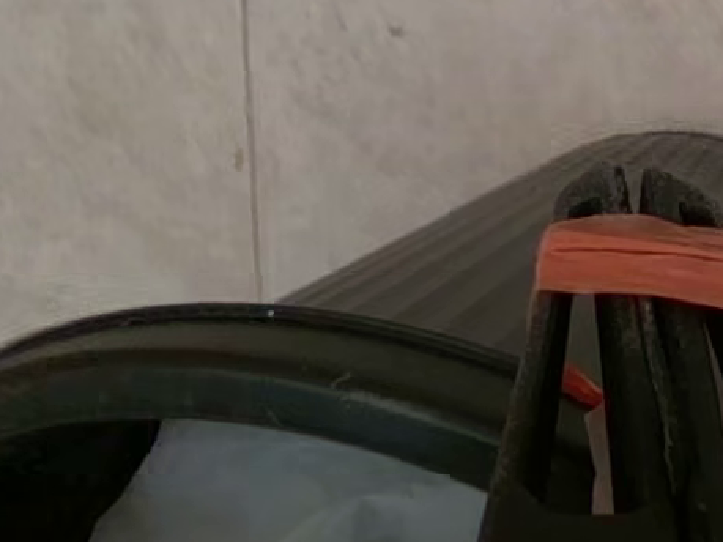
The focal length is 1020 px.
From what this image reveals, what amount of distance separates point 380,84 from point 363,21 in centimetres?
2.7

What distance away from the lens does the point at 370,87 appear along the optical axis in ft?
1.431

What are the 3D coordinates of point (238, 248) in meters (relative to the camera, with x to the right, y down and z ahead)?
(-0.055, -0.011, 0.492)

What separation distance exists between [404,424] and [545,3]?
29.2cm

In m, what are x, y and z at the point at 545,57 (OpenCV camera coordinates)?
(0.073, -0.084, 0.391)

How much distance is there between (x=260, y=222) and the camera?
1.586 feet

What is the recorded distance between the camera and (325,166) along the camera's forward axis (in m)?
0.459

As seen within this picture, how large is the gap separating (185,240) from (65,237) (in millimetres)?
74

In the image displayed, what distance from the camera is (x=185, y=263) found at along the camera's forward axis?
1.671 ft

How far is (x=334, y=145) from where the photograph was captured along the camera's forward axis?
17.85 inches

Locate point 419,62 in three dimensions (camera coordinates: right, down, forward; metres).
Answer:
(0.025, -0.087, 0.421)

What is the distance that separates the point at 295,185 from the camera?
1.539 ft

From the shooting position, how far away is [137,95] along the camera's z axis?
500 millimetres

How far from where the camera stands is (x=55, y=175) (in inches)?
21.15

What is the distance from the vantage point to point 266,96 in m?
0.464
